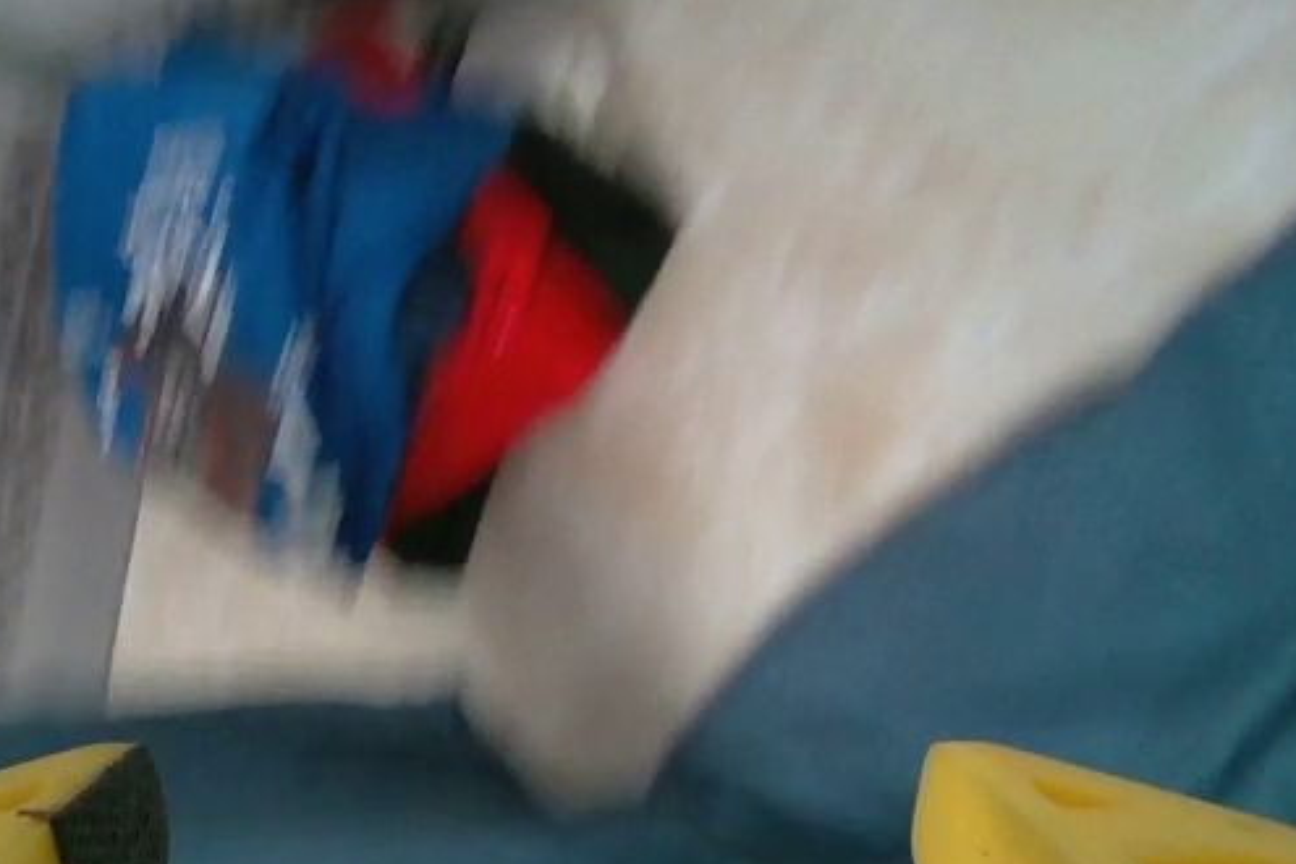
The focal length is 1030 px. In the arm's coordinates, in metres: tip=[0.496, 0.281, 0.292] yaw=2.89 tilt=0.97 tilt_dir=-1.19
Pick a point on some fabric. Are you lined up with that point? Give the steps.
Fabric: pixel (1134, 603)
Spot straight below the gripper: (1142, 725)
Gap right in the picture: about 0.003 m
Gap up in the picture: about 0.034 m
Picture right, in the arm's axes = (cos(yaw), sin(yaw)) = (cos(2.89), sin(2.89)) = (-0.969, 0.249)
Picture up, in the arm's axes = (-sin(yaw), cos(yaw)) = (-0.249, -0.969)
Move = gap right * picture right + gap up * picture up = 0.003 * (-0.969, 0.249) + 0.034 * (-0.249, -0.969) = (-0.011, -0.032) m
Goal = tip + move = (0.496, 0.281) + (-0.011, -0.032) = (0.485, 0.249) m
Distance to move = sqrt((-0.011)^2 + (-0.032)^2) = 0.034 m
Lined up (within 0.02 m)? 0.034 >= 0.02, so no
